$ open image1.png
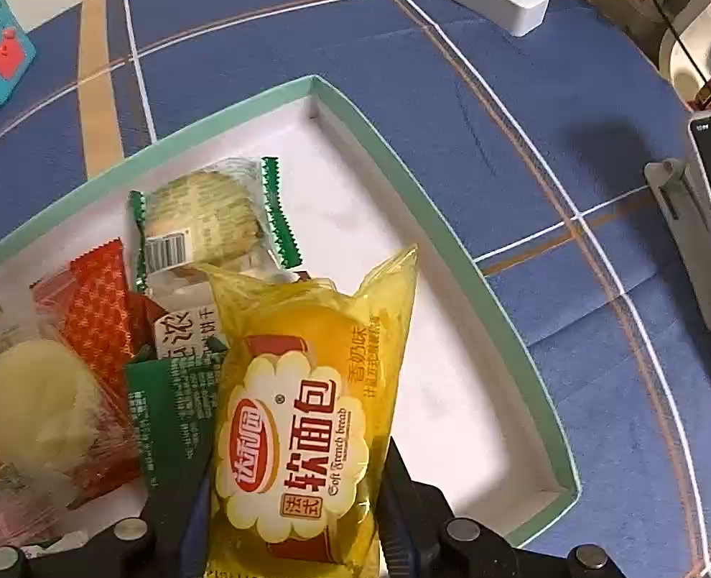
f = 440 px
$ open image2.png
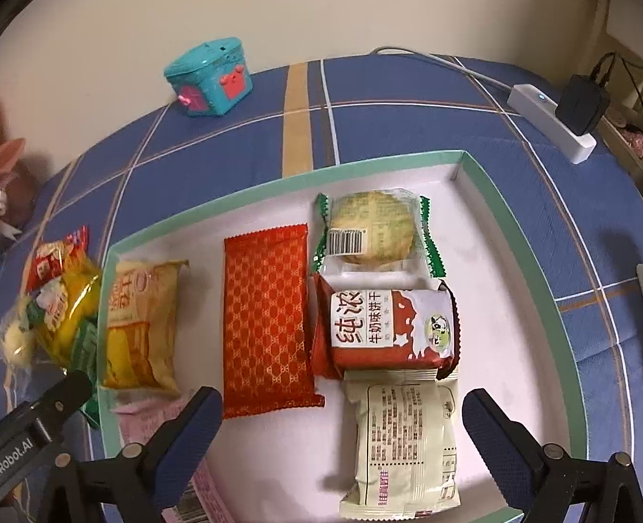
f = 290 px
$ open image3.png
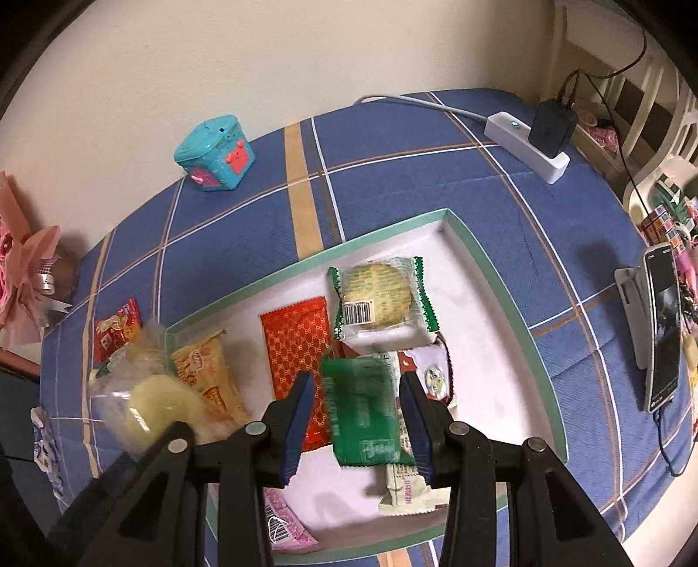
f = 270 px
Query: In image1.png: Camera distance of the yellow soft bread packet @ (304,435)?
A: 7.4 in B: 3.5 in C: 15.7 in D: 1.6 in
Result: B
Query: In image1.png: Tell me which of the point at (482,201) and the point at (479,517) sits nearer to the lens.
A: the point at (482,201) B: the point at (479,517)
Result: B
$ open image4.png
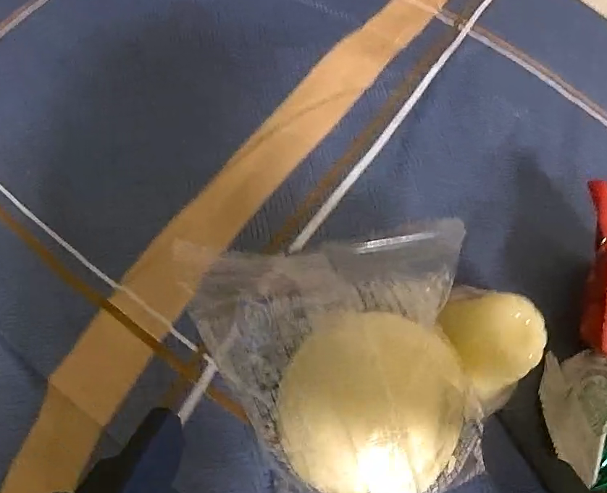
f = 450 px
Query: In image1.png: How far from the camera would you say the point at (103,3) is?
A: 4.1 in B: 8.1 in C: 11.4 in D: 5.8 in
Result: C
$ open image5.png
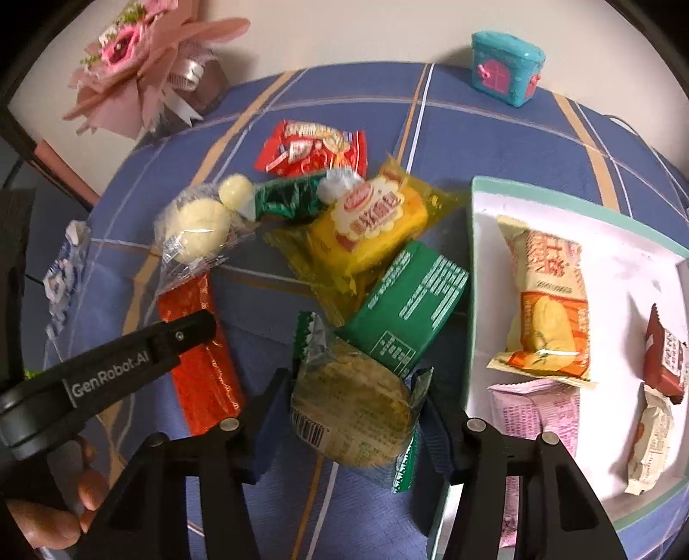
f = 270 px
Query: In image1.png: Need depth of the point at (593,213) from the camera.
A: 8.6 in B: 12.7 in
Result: A
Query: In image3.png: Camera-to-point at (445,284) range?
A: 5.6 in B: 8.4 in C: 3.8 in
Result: B
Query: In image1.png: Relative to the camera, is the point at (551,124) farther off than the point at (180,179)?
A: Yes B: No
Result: A
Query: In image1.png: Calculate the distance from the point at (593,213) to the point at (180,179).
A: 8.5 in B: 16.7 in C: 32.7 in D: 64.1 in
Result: A
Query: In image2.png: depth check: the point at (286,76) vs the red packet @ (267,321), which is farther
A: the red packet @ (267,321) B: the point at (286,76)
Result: B
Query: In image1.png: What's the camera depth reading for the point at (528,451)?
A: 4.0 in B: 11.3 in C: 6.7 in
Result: C
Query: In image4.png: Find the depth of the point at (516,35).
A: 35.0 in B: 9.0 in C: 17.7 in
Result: B
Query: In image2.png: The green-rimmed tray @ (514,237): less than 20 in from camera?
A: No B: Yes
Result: B
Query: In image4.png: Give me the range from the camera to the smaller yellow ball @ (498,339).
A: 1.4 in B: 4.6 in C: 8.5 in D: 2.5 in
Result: B
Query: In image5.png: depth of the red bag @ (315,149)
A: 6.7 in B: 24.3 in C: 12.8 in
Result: A
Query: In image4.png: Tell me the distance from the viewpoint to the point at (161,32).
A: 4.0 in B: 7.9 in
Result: B
